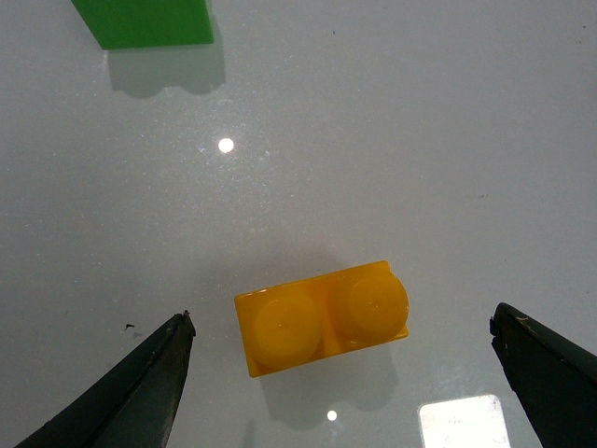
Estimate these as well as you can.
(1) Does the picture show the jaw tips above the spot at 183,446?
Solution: Yes.
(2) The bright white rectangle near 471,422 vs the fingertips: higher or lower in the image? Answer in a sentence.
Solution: In the image, the bright white rectangle near 471,422 appears lower than the fingertips.
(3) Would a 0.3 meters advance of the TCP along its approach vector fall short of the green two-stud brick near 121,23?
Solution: no
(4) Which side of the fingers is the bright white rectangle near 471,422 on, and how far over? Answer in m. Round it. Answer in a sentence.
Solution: That's 0.07 meters right.
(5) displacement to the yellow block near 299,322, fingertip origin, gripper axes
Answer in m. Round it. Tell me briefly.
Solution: 0.01 meters left, 0.02 meters down and 0.01 meters forward.
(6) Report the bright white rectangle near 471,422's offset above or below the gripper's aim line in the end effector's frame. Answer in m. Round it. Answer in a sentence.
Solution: It's 0.10 meters down.
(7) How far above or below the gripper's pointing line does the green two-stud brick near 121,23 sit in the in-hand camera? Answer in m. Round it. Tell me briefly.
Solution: Estimate: 0.07 meters up.
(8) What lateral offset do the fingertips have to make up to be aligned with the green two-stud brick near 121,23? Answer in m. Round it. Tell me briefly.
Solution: From here, 0.10 meters left.
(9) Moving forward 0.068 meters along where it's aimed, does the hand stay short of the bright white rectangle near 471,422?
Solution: no
